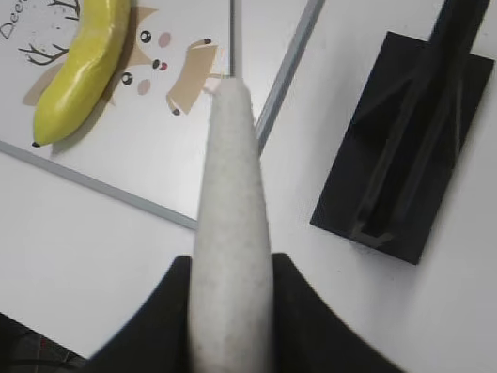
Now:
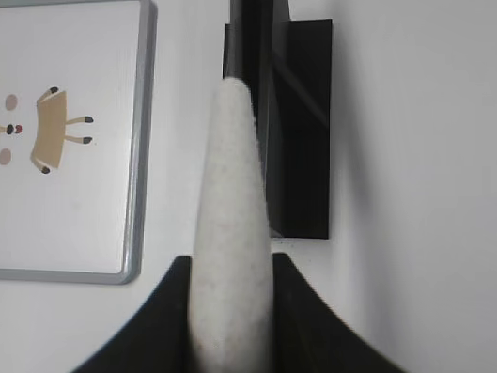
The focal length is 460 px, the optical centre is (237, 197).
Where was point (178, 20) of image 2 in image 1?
[344, 12]
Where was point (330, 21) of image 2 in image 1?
[493, 61]
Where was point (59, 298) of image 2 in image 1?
[151, 229]
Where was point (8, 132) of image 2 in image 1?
[154, 66]
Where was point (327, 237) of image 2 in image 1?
[417, 261]
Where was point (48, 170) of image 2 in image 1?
[178, 113]
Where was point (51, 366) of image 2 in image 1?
[124, 285]
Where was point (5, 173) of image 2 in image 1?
[139, 102]
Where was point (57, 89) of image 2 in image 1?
[210, 42]
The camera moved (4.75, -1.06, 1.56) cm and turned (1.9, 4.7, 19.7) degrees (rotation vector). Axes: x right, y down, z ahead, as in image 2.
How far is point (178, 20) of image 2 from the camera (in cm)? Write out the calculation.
Same point in image 1: (344, 12)
Lens distortion: small
Corrected for the turn = (344, 12) rotated by (-1.9, -4.7, -19.7) degrees = (240, 13)
Parallax in x = 240 - 178 = 62 px
Pixels from centre = 240 - 237 = 3 px
Depth = (focal length * move right - pixels from centre * move ahead) / parallax = (460 * 4.75 - 3 * 1.56) / 62 = (2185 - 4.68) / 62 = 2180.32 / 62 = 35.2 cm
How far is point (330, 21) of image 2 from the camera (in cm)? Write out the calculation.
Same point in image 1: (493, 61)
Lens distortion: small
Corrected for the turn = (493, 61) rotated by (-1.9, -4.7, -19.7) degrees = (389, 14)
Parallax in x = 389 - 330 = 59 px
Pixels from centre = 389 - 237 = 152 px
Depth = (focal length * move right - pixels from centre * move ahead) / parallax = (460 * 4.75 - 152 * 1.56) / 59 = (2185 - 237.12) / 59 = 1947.88 / 59 = 33.0 cm
